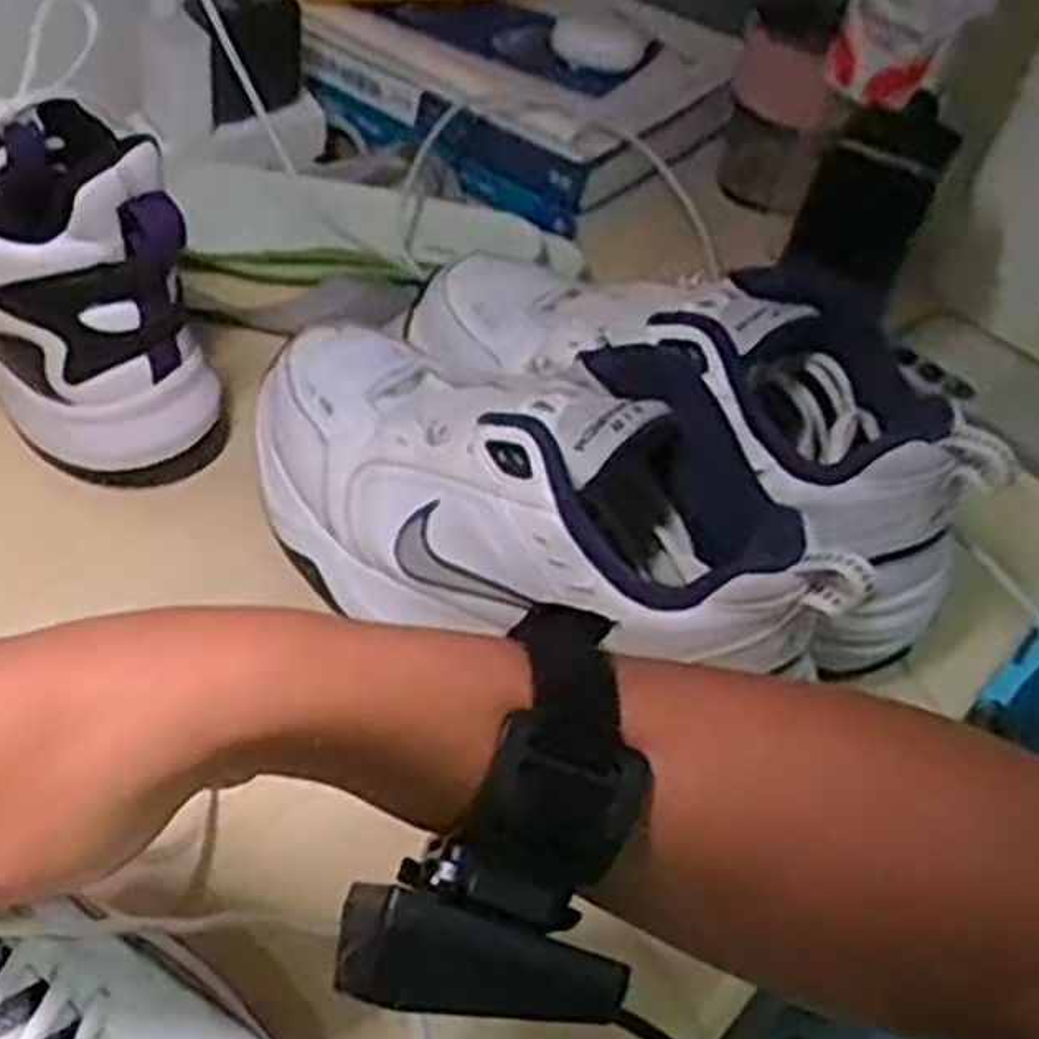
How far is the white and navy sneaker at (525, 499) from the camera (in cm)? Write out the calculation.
Opposite edges: (253, 424), (872, 585)
Real span across the view ~ 25.7 cm
Apparent span = sqrt((872 - 253)**2 + (585 - 424)**2) = 640 px
Focal length ~ 1190 px
Distance from the camera = focal length * real span / apparent span = 1190 * 25.7 / 640 = 47.8 cm
